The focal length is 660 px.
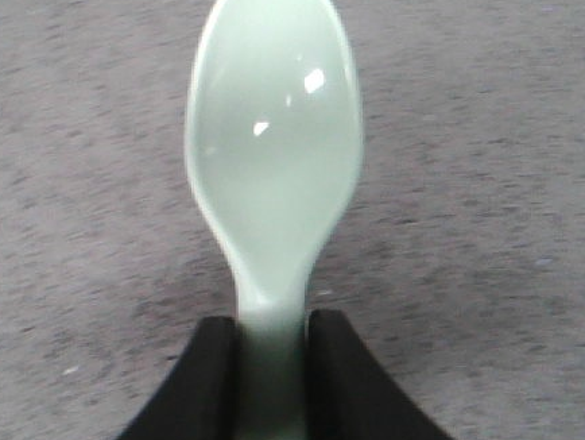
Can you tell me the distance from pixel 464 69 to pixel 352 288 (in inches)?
4.51

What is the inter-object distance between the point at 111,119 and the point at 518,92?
0.620ft

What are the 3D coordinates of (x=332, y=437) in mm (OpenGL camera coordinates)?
(5, -29, -92)

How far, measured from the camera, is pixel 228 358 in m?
0.10

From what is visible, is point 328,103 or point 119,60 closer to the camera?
point 328,103

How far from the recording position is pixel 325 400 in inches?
3.76

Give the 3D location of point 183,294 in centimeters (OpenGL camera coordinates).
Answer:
(-4.8, -3.3, -29.3)

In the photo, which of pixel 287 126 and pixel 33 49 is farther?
pixel 33 49

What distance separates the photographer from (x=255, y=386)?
116 mm

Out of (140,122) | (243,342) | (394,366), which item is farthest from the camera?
(140,122)

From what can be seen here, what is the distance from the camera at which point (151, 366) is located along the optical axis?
0.942 feet

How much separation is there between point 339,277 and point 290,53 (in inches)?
6.67

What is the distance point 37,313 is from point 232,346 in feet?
0.70

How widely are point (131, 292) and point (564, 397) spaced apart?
0.18m

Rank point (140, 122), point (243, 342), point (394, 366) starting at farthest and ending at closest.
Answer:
1. point (140, 122)
2. point (394, 366)
3. point (243, 342)

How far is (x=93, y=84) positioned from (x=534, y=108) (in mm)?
205

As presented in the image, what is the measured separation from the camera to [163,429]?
0.265 ft

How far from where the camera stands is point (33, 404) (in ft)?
0.93

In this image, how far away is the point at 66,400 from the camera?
284 millimetres

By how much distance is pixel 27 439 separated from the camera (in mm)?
281

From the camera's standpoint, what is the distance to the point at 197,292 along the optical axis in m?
0.29

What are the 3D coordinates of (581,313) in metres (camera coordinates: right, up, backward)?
(0.119, -0.038, -0.283)

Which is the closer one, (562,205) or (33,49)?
(562,205)
